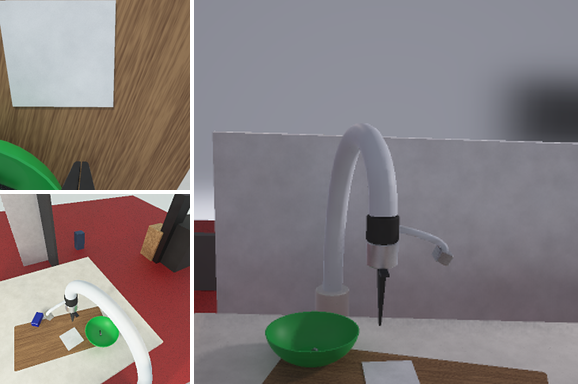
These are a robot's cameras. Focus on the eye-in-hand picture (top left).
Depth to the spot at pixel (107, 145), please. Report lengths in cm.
about 30.3 centimeters
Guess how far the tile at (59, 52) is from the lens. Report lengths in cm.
about 25.6 centimeters
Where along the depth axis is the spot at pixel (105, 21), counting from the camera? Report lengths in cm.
about 24.3 centimeters
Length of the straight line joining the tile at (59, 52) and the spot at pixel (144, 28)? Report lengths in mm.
about 82 millimeters
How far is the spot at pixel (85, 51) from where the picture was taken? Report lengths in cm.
about 25.6 centimeters
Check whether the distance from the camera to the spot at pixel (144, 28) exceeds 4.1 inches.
yes
